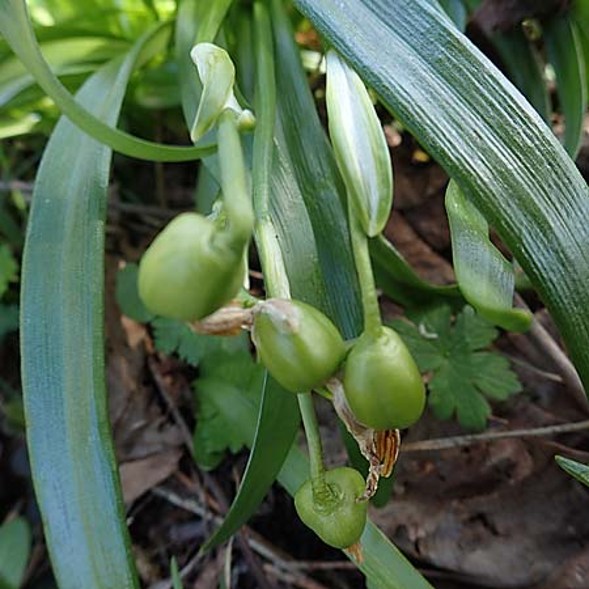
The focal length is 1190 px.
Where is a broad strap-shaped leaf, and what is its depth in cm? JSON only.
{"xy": [482, 265], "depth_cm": 17.1}
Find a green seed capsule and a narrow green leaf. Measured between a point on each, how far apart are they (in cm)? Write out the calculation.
Green seed capsule: at (189, 270), depth ≈ 14.2 cm
Narrow green leaf: at (262, 457), depth ≈ 19.4 cm
Difference in the image plane ≈ 3.0 cm
Depth difference = 19.4 − 14.2 = 5.2 cm
Distance = √(difference in the image plane² + depth difference²) = √(3.0² + 5.2²) = 6.0 cm
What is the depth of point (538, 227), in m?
0.17
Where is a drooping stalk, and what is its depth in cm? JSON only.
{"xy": [233, 182], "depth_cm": 14.8}
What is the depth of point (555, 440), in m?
0.24
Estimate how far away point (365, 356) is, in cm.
14.8
